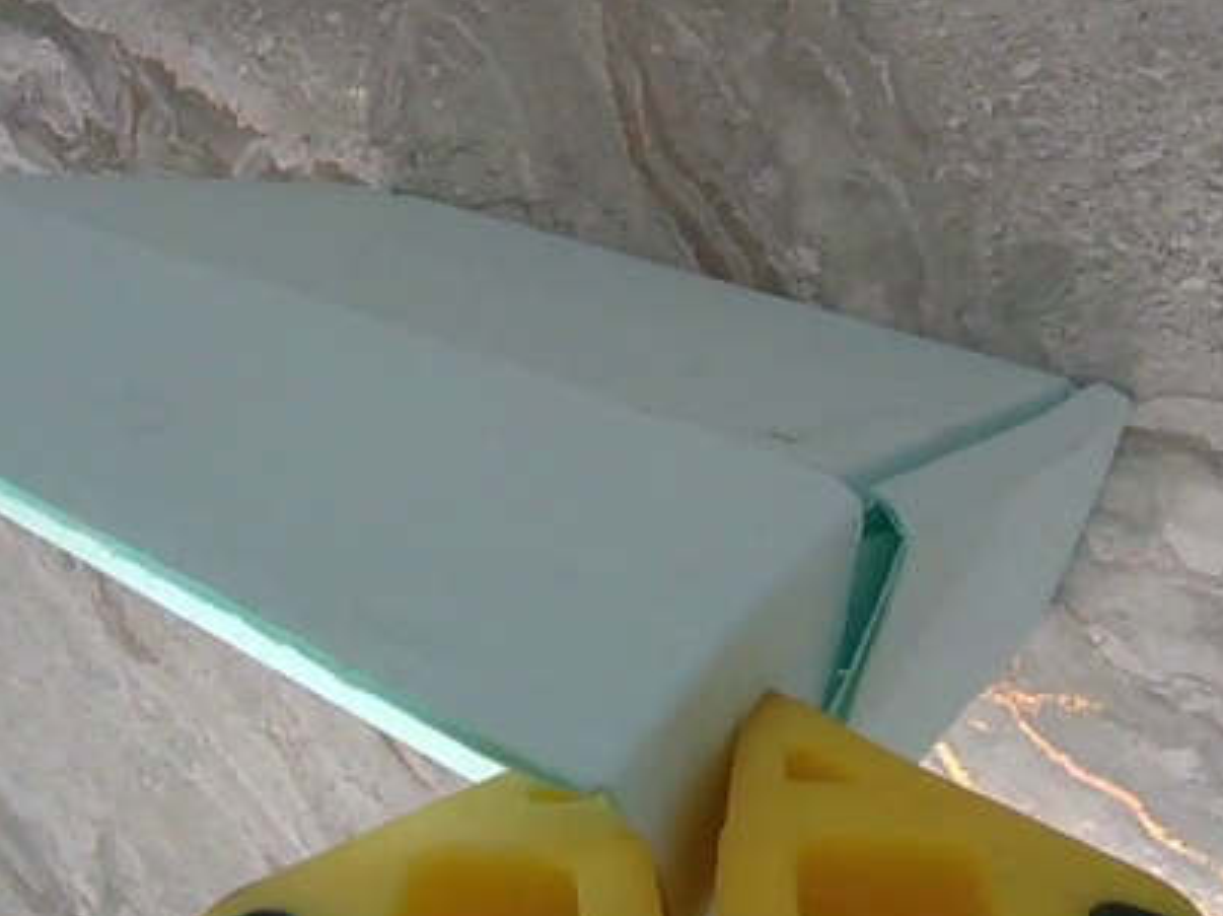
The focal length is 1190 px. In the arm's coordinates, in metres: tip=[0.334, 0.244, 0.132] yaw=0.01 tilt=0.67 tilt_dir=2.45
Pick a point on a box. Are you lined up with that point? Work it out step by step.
Box: at (372, 451)
Where the gripper would land if lowered straight down: (845, 673)
Error right in the image ≈ -0.033 m
Error up in the image ≈ 0.024 m
Image right, in the arm's axes = (cos(yaw), sin(yaw)) = (cos(0.01), sin(0.01)) = (1.000, 0.010)
Image up, in the arm's axes = (-sin(yaw), cos(yaw)) = (-0.010, 1.000)
Move = error right · image right + error up · image up = -0.033 · (1.000, 0.010) + 0.024 · (-0.010, 1.000) = (-0.033, 0.024) m
Goal = tip + move = (0.334, 0.244) + (-0.033, 0.024) = (0.301, 0.268) m
Distance to move = √((-0.033)² + 0.024²) = 0.041 m
Lined up (within 0.02 m)? 0.041 ≥ 0.02, so no
